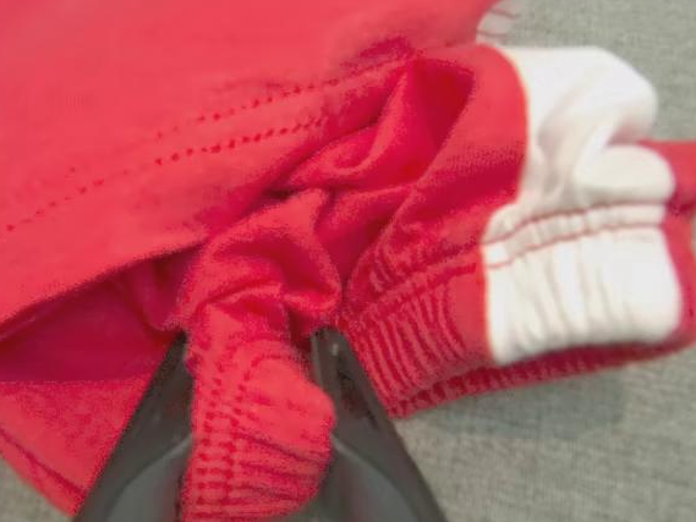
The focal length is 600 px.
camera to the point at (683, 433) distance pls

10 cm

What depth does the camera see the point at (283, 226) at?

9 cm

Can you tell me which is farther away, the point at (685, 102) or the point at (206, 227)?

the point at (685, 102)

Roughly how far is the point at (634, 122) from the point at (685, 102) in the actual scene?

7 cm

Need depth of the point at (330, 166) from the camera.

10 cm

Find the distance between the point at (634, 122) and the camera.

9 cm

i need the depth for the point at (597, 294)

8 cm

